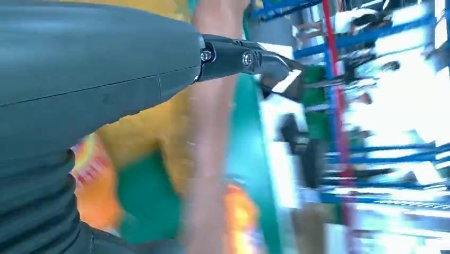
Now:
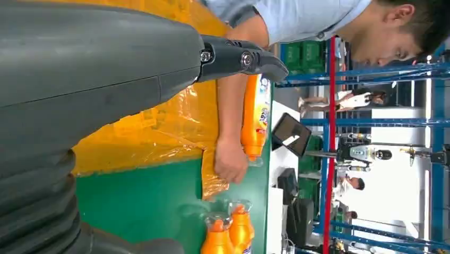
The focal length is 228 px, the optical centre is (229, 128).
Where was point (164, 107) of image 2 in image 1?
hidden
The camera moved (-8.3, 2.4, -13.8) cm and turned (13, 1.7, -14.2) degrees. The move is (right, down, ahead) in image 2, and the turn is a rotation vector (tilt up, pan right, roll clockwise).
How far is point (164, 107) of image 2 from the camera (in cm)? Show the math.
In image 1: hidden, so can't triangulate
Estimated depth ~ 38.5 cm
